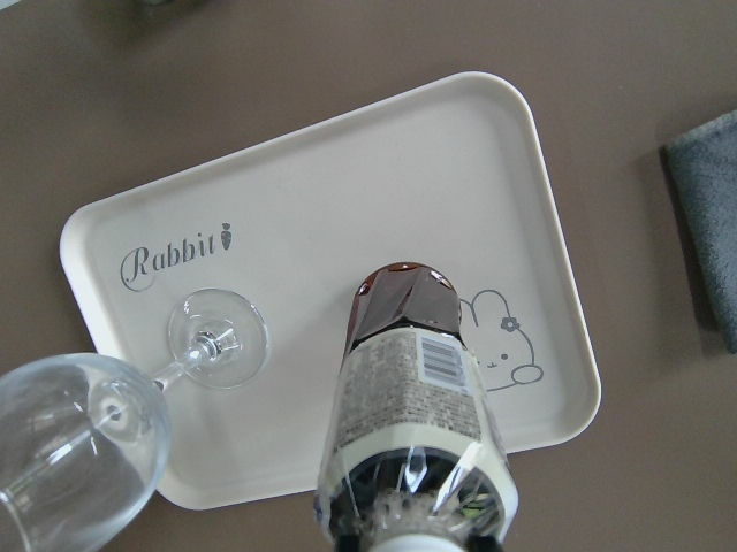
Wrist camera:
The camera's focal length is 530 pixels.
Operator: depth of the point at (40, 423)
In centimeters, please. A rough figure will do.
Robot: 18 cm
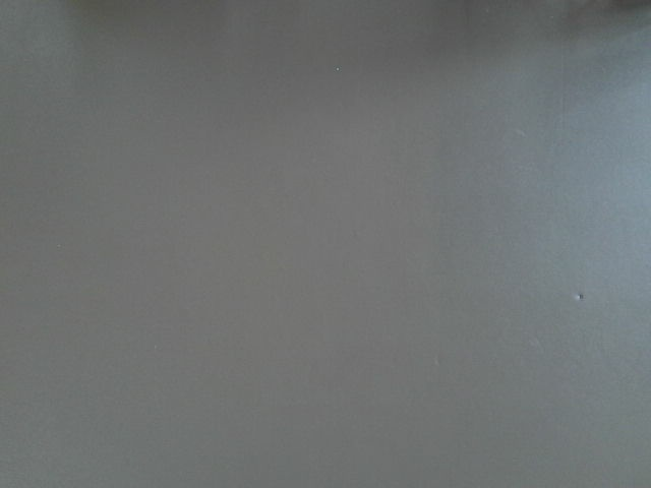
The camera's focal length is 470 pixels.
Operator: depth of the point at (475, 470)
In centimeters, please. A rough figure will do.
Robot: 34 cm
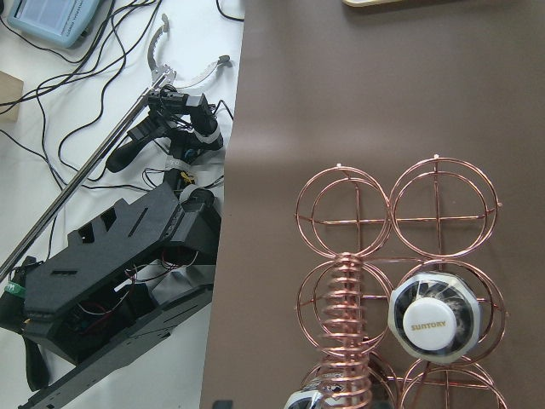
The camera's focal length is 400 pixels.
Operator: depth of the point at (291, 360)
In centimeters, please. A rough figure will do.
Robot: 48 cm
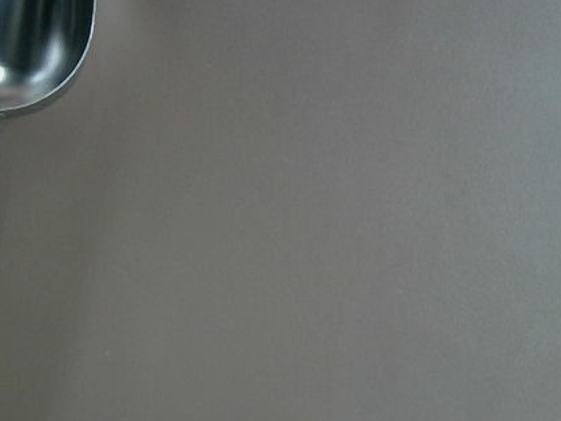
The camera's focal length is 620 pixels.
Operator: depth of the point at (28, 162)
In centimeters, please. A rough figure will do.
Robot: 35 cm
